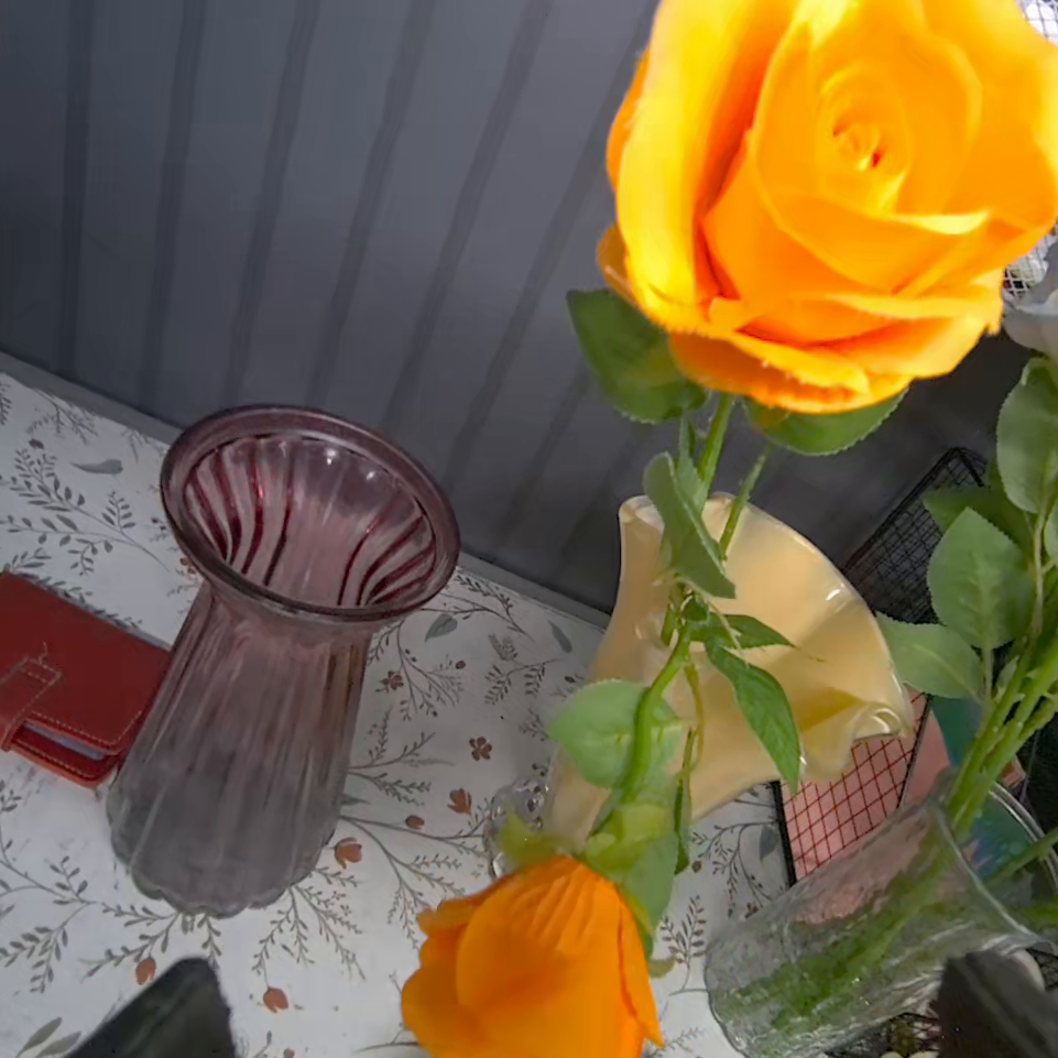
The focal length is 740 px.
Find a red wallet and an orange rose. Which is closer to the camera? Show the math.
Red wallet: pixel (45, 679), depth ≈ 35.8 cm
Orange rose: pixel (846, 124), depth ≈ 11.1 cm
Compare the depths: 11.1 < 35.8
Closer to the camera: orange rose
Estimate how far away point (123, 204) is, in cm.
46.8
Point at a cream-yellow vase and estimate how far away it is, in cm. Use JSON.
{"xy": [838, 679], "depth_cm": 34.2}
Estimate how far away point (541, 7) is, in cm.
39.1
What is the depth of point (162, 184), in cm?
45.9
